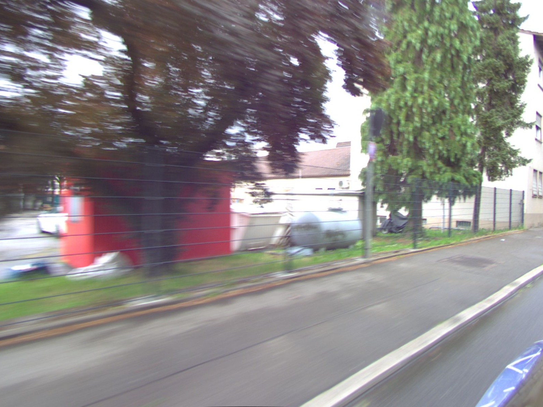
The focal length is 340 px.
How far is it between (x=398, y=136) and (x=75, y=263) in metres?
11.4

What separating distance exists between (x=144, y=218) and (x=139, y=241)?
46cm

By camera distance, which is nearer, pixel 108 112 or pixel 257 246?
pixel 108 112

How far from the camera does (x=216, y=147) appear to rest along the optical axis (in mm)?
7160

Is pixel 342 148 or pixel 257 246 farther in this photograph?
pixel 342 148

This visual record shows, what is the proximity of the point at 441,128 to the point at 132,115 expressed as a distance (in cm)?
1097

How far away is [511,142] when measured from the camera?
15.8 metres

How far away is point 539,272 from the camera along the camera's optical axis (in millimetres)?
7264

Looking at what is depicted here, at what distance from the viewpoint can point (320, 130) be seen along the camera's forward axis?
8.00 metres

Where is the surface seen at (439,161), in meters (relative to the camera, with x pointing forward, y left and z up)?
(12.42, -5.93, 1.43)

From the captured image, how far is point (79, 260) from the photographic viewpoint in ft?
24.7

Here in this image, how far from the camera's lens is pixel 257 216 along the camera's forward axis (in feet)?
37.7

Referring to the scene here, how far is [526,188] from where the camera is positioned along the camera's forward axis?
59.9 feet

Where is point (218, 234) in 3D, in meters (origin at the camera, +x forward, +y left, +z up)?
(9.48, 1.53, -0.84)

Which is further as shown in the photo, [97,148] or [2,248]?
[2,248]

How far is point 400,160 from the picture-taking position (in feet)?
42.3

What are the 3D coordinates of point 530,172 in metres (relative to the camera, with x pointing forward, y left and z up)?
(18.20, -13.15, 1.54)

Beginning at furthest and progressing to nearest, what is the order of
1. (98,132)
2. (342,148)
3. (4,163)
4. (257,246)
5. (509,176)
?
(342,148)
(509,176)
(257,246)
(98,132)
(4,163)

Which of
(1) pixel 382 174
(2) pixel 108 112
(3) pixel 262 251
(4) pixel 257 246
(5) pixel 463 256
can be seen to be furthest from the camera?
(1) pixel 382 174

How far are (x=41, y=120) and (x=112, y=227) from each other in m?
3.38

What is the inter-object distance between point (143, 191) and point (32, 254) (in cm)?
639

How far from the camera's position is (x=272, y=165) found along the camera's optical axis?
8798 millimetres

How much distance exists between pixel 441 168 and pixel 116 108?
11320 mm
